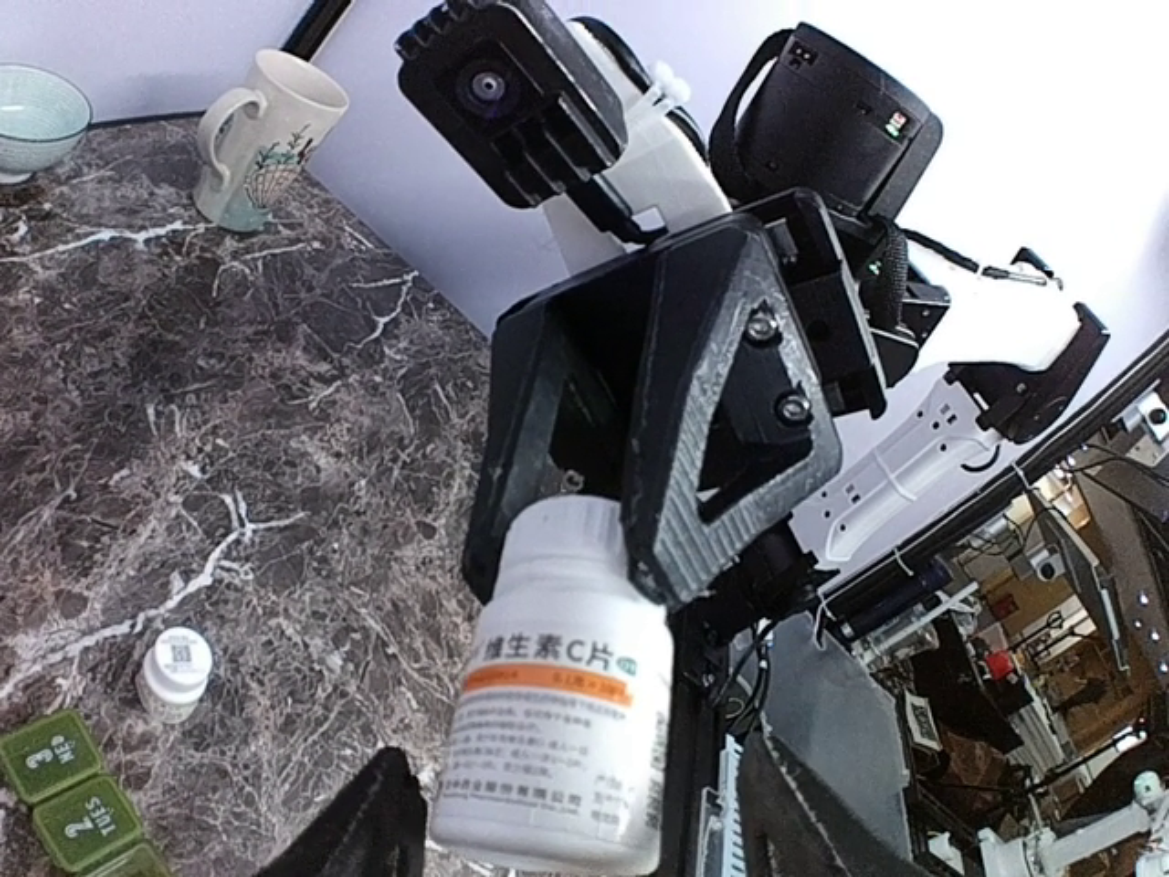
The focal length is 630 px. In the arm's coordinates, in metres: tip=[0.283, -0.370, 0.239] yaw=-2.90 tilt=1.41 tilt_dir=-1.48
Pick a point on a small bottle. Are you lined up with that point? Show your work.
Small bottle: pixel (176, 665)
Going straight down, the gripper lands at: (584, 773)
Offset right in the image ≈ -0.057 m
Offset up in the image ≈ 0.070 m
Image right, in the arm's axes = (cos(yaw), sin(yaw)) = (cos(-2.90), sin(-2.90)) = (-0.971, -0.239)
Image up, in the arm's axes = (-sin(yaw), cos(yaw)) = (0.239, -0.971)
Move = offset right · image right + offset up · image up = -0.057 · (-0.971, -0.239) + 0.070 · (0.239, -0.971) = (0.072, -0.054) m
Target = tip + move = (0.283, -0.370) + (0.072, -0.054) = (0.355, -0.424) m
Distance to move = √(0.072² + (-0.054)²) = 0.090 m
Lined up (within 0.02 m)? 0.090 ≥ 0.02, so no
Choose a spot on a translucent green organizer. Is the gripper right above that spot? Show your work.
Translucent green organizer: pixel (86, 823)
Going straight down, the gripper lands at: (584, 773)
Offset right in the image ≈ -0.066 m
Offset up in the image ≈ -0.002 m
Image right, in the arm's axes = (cos(yaw), sin(yaw)) = (cos(-2.90), sin(-2.90)) = (-0.971, -0.239)
Image up, in the arm's axes = (-sin(yaw), cos(yaw)) = (0.239, -0.971)
Move = offset right · image right + offset up · image up = -0.066 · (-0.971, -0.239) + (-0.002) · (0.239, -0.971) = (0.064, 0.018) m
Target = tip + move = (0.283, -0.370) + (0.064, 0.018) = (0.347, -0.352) m
Distance to move = √(0.064² + 0.018²) = 0.066 m
Lined up (within 0.02 m)? 0.066 ≥ 0.02, so no
